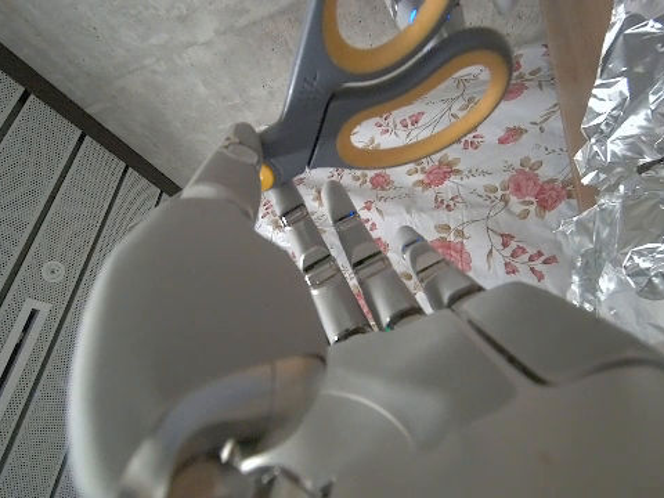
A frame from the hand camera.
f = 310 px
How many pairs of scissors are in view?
There is one pair of scissors.
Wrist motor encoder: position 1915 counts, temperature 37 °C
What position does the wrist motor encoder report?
The wrist motor encoder reports a position of 1915 counts.
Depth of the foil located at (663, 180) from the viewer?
273 mm.
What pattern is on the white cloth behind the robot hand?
Pink flowers with leaves
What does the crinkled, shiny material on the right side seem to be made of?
It seems to be made of metal foil.
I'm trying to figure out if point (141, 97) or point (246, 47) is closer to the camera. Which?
Point (246, 47).
